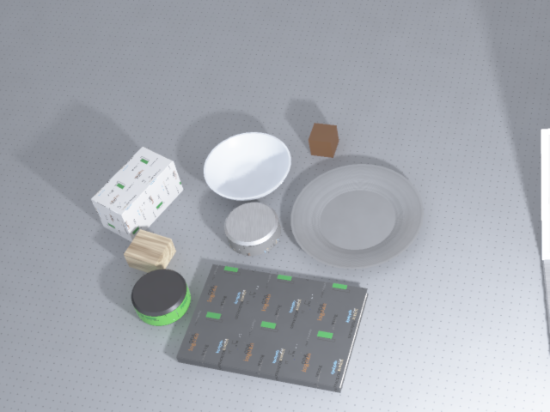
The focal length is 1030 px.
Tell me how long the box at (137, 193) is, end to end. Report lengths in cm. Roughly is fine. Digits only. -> 15
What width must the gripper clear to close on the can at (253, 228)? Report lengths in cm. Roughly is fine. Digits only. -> 8
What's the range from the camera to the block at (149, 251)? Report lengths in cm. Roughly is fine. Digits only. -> 158
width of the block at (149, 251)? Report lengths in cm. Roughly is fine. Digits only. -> 7
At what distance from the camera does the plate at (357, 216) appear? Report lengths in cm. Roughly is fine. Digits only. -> 160
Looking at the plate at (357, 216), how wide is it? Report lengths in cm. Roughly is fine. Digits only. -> 20
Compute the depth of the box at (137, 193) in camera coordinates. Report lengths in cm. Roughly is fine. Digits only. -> 160
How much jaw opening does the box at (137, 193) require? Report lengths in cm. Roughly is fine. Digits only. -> 10
